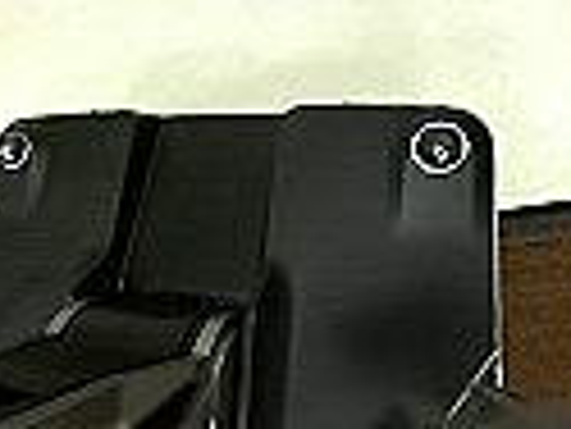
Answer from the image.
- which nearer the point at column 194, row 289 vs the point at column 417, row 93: point at column 194, row 289
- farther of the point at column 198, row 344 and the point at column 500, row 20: point at column 500, row 20
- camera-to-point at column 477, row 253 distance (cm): 39.5
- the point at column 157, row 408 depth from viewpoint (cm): 28.9
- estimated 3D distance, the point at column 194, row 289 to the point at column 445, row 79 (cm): 55.5
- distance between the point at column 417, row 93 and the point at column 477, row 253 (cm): 41.6
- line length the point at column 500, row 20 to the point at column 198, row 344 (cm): 72.0
